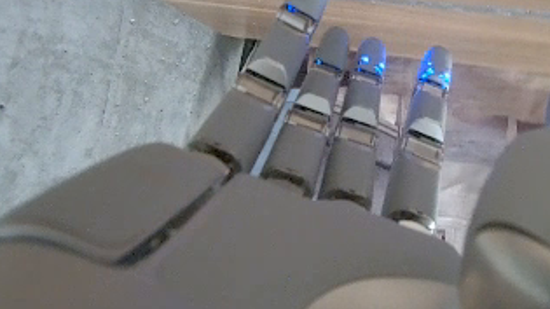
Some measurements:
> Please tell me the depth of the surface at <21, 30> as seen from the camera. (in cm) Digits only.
42.3
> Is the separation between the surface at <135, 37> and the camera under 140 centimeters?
yes
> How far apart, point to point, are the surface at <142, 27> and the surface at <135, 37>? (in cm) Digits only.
1.7
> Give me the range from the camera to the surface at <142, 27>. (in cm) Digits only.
56.3
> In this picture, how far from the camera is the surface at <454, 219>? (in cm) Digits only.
59.4
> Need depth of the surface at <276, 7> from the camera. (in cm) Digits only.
48.7
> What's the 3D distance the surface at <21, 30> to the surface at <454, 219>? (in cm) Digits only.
58.0
